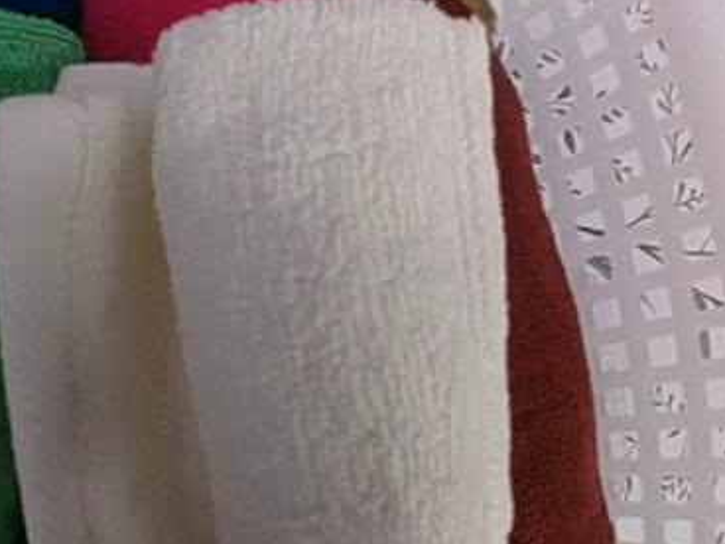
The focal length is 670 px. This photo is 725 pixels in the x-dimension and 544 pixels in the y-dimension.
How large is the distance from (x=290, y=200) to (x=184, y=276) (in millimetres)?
14

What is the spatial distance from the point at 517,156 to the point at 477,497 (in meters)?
0.09

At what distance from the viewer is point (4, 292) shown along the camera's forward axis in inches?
2.82

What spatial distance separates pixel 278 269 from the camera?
6.6 centimetres

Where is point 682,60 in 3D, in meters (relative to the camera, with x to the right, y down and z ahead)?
(0.145, -0.094, 0.270)

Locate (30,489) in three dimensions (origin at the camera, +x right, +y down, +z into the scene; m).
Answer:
(-0.041, 0.027, 0.074)

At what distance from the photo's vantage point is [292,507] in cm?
6.9

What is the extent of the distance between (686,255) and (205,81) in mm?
234

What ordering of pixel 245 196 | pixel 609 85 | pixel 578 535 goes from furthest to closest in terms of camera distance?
pixel 609 85
pixel 578 535
pixel 245 196

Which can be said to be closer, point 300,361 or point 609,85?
point 300,361

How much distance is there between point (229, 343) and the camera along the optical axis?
6.8 cm

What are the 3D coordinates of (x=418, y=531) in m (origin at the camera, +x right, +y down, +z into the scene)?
(0.007, 0.028, 0.070)

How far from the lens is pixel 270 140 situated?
6.5cm

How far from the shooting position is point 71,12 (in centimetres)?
11.6

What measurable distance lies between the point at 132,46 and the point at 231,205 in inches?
2.76

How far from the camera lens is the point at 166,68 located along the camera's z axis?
68 millimetres

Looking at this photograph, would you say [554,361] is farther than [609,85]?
No

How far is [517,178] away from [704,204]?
0.16 m

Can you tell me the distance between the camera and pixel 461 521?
7.2 cm

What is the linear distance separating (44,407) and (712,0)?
0.34 metres

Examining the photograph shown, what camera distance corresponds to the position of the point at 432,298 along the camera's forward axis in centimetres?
7.0

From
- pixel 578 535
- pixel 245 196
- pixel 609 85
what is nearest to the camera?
pixel 245 196

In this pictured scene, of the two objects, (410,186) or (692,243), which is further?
(692,243)
